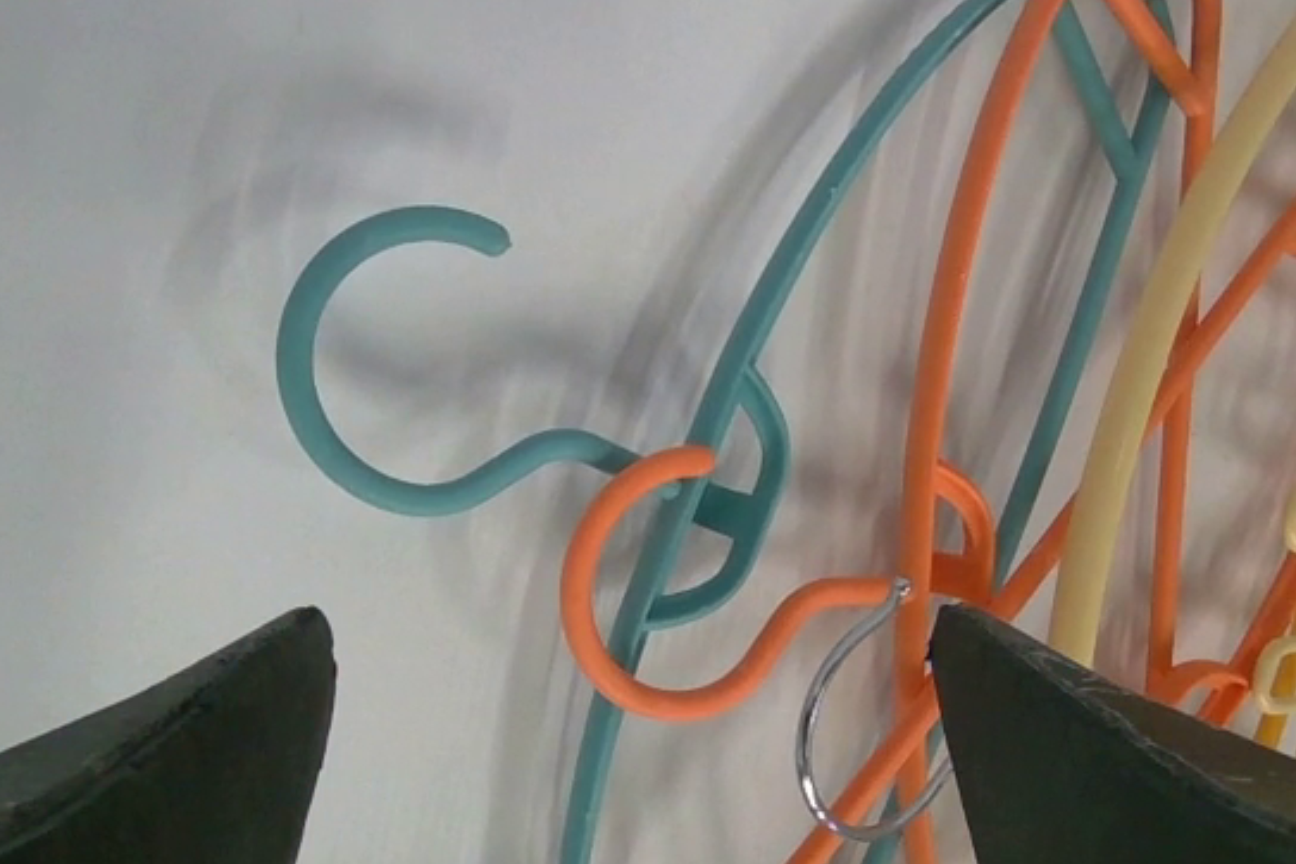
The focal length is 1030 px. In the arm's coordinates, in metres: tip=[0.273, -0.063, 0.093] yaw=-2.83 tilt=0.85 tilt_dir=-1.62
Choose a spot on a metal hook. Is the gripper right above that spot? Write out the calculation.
Metal hook: at (865, 834)
Spot straight below the gripper: (493, 549)
Gap right in the picture ≈ 0.075 m
Gap up in the picture ≈ -0.064 m
Picture right, in the arm's axes = (cos(yaw), sin(yaw)) = (cos(-2.83), sin(-2.83)) = (-0.952, -0.307)
Picture up, in the arm's axes = (-sin(yaw), cos(yaw)) = (0.307, -0.952)
Move = gap right * picture right + gap up * picture up = 0.075 * (-0.952, -0.307) + (-0.064) * (0.307, -0.952) = (-0.091, 0.038) m
Goal = tip + move = (0.273, -0.063) + (-0.091, 0.038) = (0.182, -0.025) m
Length of the move = sqrt((-0.091)^2 + 0.038^2) = 0.099 m
Lined up (within 0.02 m)? 0.099 >= 0.02, so no
